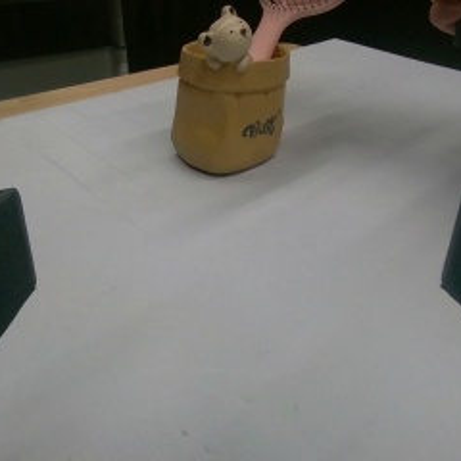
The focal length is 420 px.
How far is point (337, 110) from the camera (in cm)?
41.8
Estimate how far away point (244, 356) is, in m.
0.176
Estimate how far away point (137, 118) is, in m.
0.374
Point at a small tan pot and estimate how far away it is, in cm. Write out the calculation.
Location: (227, 125)
Edges: (177, 102), (282, 114)
Size in pixels = √((282 - 177)² + (114 - 102)²) = 106 px
True size ≈ 7.4 cm
Distance = focal length × true size / size in pixels = 420 × 7.4 / 106 = 29.3 cm
